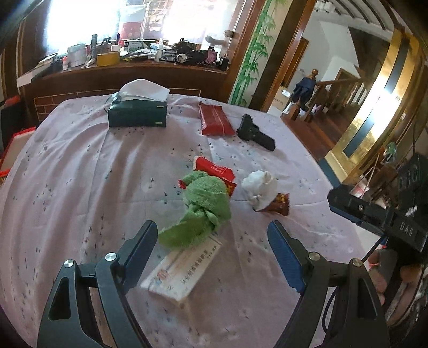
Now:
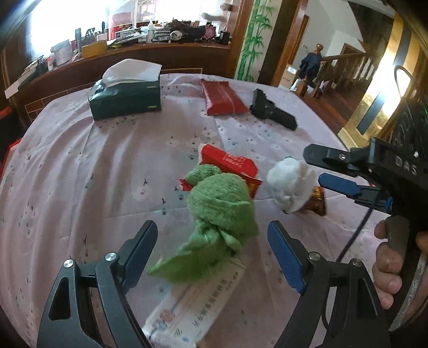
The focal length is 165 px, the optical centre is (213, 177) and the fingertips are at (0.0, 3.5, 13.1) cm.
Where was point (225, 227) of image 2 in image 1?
[209, 208]
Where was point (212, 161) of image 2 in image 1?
[203, 168]
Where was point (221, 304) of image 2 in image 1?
[203, 268]
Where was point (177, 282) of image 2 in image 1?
[173, 247]
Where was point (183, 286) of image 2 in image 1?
[177, 251]
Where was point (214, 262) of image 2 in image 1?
[200, 232]
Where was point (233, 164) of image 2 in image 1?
[217, 171]
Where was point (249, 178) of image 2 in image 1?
[228, 181]
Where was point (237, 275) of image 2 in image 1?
[215, 248]
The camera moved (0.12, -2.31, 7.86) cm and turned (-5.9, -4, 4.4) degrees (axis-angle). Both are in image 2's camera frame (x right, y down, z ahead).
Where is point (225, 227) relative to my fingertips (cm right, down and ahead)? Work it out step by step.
In image 1: (209, 208)
Lens distortion: small
With the camera's turn undone = (209, 208) rotated by (5.9, 4, -4.4) degrees = (222, 190)
Disparity in y = 190 - 227 = -37 px
Pixels from centre = 190 - 177 = 13 px
Depth = (focal length × move down - pixels from centre × move ahead) / disparity = (165 × (-2.31) - 13 × 7.86) / (-37) = (-381.15 - 102.18) / (-37) = -483.33 / (-37) = 13.1 cm
Right of the camera = (x - centre x) × depth / focal length = (225 - 213) × 13.1 / 165 = 1.0 cm
Down from the camera = (y - centre y) × depth / focal length = (227 - 177) × 13.1 / 165 = 4.0 cm
Offset = (right, down, depth) - fingertips = (1.0, 4.0, 13.1) - (0.0, 3.5, 13.1) = (1.0, 0.5, 0.0) cm
Would closing now pinch that exact spot? yes
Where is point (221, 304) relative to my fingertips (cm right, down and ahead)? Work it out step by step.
In image 1: (203, 268)
Lens distortion: too large to triangulate
Estimated depth ≈ 12.5 cm
Right of the camera ≈ 0.8 cm
Down from the camera ≈ 12.3 cm
Offset = (right, down, depth) - fingertips = (0.8, 12.3, 12.5) - (0.0, 3.5, 13.1) = (0.8, 8.8, -0.6) cm
Would closing now pinch that exact spot? no
